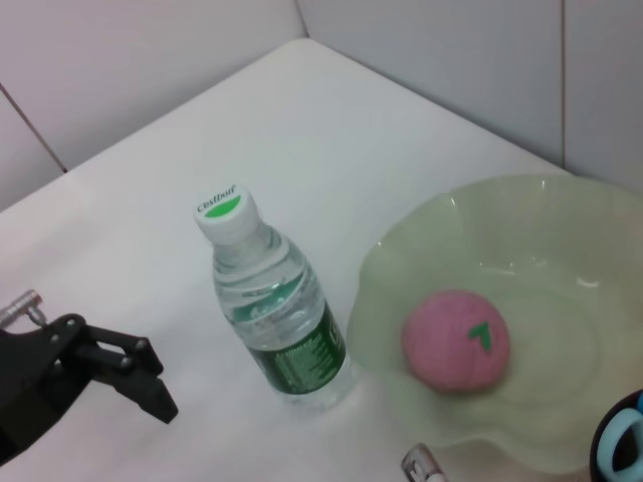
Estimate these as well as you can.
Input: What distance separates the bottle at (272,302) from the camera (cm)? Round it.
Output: 34cm
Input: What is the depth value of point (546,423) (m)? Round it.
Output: 0.37m
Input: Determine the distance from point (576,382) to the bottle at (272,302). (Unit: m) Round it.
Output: 0.20m
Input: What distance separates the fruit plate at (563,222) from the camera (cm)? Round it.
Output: 43cm
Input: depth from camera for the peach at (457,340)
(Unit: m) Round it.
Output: 0.37m
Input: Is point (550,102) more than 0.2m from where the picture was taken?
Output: yes
